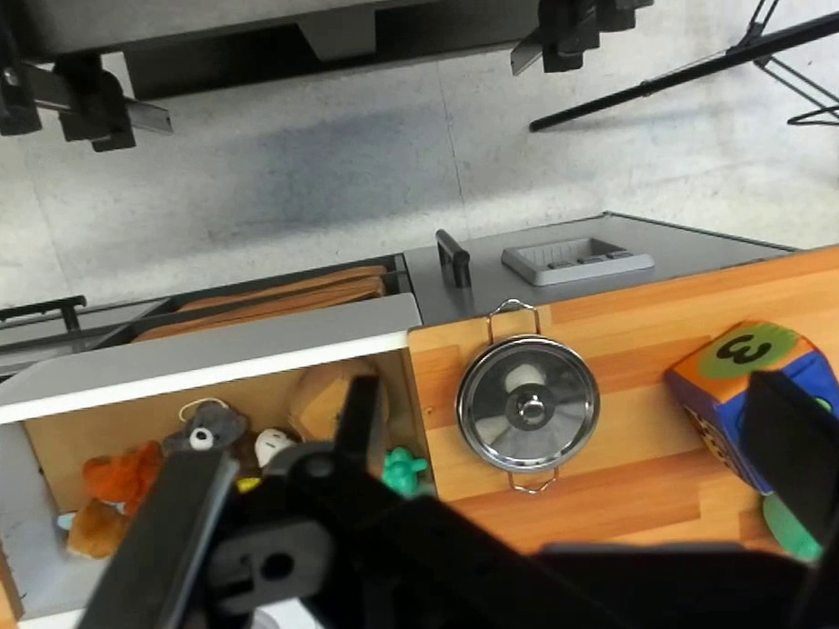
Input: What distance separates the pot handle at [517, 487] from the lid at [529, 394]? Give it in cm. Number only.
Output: 8.3
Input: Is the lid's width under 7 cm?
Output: Nope.
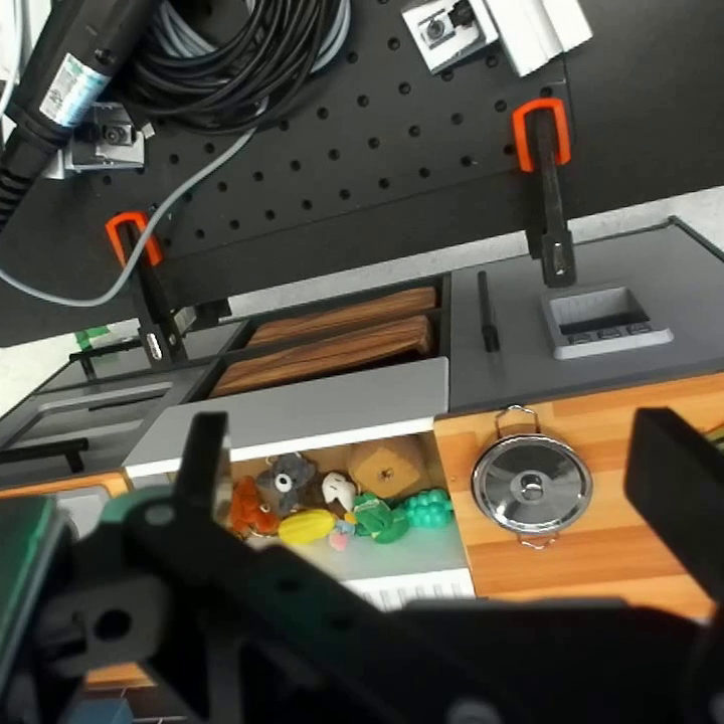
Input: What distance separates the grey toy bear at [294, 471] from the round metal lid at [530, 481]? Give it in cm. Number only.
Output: 26.1
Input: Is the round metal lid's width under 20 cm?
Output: Yep.
